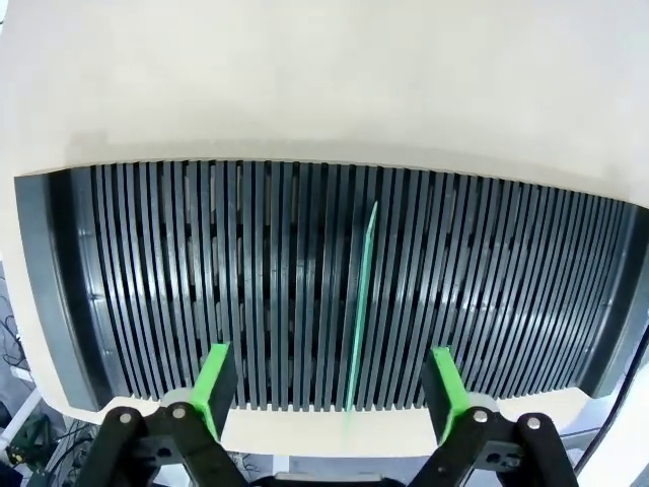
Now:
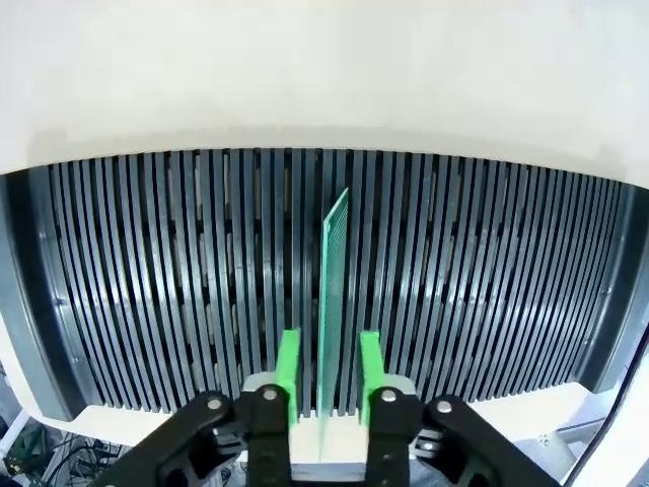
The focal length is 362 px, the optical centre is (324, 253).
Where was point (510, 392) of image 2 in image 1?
[515, 394]
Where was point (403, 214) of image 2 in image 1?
[425, 226]
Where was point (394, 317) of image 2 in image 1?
[413, 320]
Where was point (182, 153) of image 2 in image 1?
[226, 163]
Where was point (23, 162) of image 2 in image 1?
[62, 163]
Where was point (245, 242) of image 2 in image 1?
[282, 247]
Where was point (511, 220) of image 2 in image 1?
[521, 235]
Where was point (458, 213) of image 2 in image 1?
[475, 227]
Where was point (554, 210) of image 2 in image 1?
[561, 226]
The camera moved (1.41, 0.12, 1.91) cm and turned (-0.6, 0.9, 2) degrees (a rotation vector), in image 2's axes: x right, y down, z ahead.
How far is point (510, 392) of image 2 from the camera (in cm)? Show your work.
Match in image 1: (515, 394)
Lens distortion: too large to triangulate
Depth ≈ 25.5 cm
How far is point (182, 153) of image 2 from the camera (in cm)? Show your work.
Match in image 1: (226, 163)
Lens distortion: too large to triangulate
Depth ≈ 17.7 cm
